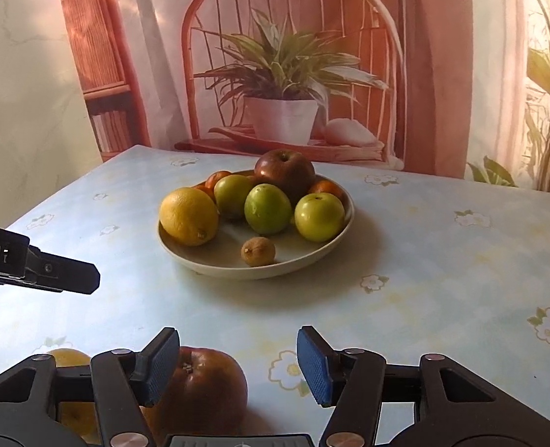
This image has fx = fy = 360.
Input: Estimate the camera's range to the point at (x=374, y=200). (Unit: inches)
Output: About 16.1 in
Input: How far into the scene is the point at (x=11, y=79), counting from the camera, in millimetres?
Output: About 777 mm
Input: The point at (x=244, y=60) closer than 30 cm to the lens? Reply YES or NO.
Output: NO
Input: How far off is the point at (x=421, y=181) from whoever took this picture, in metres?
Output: About 0.449 m
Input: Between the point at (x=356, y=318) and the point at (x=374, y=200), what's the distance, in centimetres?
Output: About 18.5 cm
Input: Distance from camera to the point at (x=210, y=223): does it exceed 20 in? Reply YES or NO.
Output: NO
